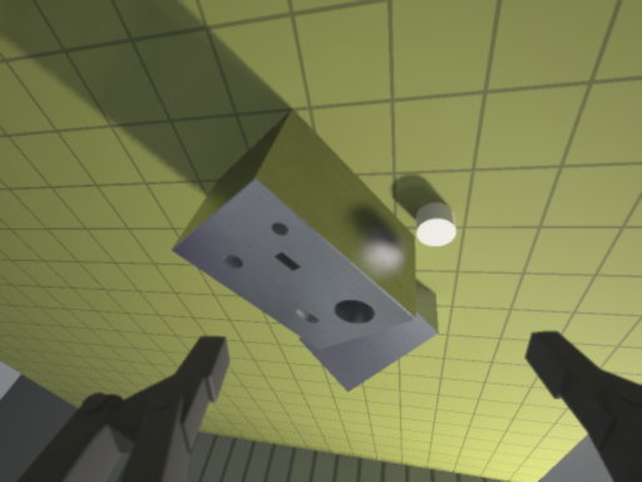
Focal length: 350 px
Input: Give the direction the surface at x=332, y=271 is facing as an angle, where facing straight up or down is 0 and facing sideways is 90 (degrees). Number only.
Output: 0
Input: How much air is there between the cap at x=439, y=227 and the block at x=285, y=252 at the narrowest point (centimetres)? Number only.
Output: 1
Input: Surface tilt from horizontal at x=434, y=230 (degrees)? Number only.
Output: 0
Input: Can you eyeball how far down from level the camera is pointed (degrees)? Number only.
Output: 44
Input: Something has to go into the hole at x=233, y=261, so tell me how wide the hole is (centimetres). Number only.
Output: 1
